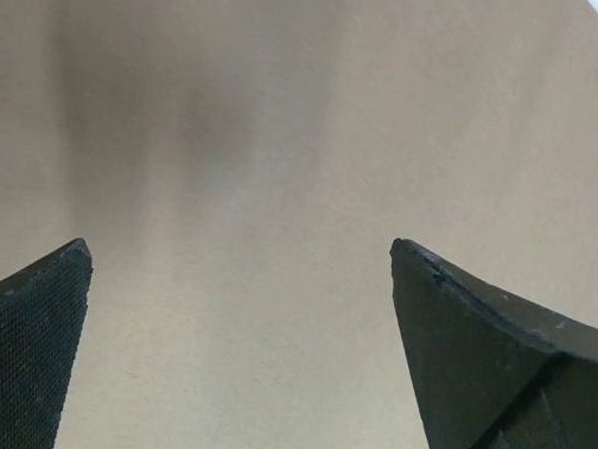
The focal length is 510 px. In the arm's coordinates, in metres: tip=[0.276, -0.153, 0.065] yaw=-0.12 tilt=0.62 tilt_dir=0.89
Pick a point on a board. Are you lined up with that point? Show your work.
Board: at (263, 80)
Spot straight below the gripper: (193, 194)
Gap right in the picture: about 0.026 m
Gap up in the picture: about 0.041 m
Picture right, in the arm's axes = (cos(yaw), sin(yaw)) = (cos(-0.12), sin(-0.12)) = (0.993, -0.120)
Picture up, in the arm's axes = (-sin(yaw), cos(yaw)) = (0.120, 0.993)
Move = gap right * picture right + gap up * picture up = 0.026 * (0.993, -0.120) + 0.041 * (0.120, 0.993) = (0.031, 0.038) m
New position = tip + move = (0.276, -0.153) + (0.031, 0.038) = (0.307, -0.115) m
Length of the move = sqrt(0.031^2 + 0.038^2) = 0.049 m
Lined up (within 0.02 m)? 0.049 >= 0.02, so no
